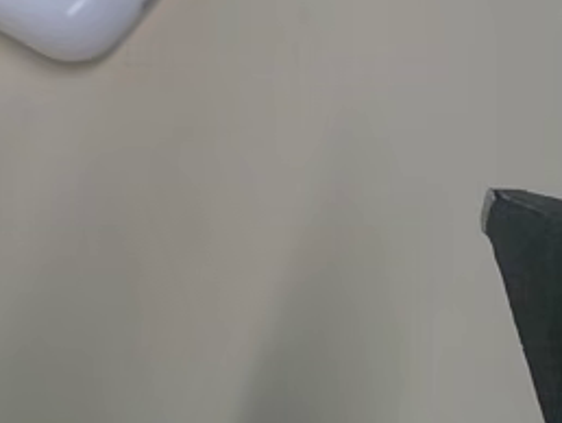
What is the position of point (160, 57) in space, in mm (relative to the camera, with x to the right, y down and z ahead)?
(-29, -36, 200)

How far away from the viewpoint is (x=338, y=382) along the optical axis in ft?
0.54

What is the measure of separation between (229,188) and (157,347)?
0.132 feet

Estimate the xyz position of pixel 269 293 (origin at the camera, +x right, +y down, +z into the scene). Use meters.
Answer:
(-0.003, 0.016, 0.173)

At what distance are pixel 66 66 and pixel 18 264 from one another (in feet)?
0.18

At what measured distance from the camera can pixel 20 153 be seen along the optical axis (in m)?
0.18

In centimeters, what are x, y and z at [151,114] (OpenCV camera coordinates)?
(-2.9, -2.2, 19.2)

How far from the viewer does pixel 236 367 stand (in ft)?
0.54

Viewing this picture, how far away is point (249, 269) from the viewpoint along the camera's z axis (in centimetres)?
17.6

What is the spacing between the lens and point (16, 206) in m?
0.17

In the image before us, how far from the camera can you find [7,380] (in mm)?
149

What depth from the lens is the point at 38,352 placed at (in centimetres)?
15.5

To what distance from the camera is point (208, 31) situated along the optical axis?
0.21 meters

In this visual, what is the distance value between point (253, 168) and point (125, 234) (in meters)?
0.03

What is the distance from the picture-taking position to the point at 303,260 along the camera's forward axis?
0.18m
